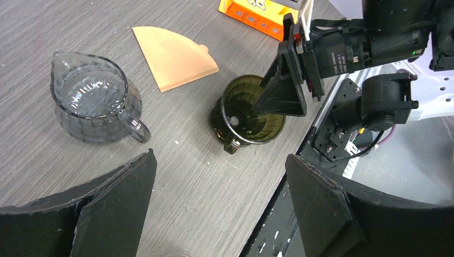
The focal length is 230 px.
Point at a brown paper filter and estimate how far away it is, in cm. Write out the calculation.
Pixel: (180, 61)
Edges: (147, 62), (193, 41)
Size in the image = sqrt((193 - 147)**2 + (62 - 41)**2) = 51 px
Actual size ~ 9.1 cm
Distance = focal length * actual size / size in the image = 230 * 9.1 / 51 = 41.0 cm
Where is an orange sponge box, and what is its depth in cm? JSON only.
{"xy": [260, 13], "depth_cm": 43.3}
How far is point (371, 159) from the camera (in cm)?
51.4
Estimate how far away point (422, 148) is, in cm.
58.3
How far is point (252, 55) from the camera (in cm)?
45.9
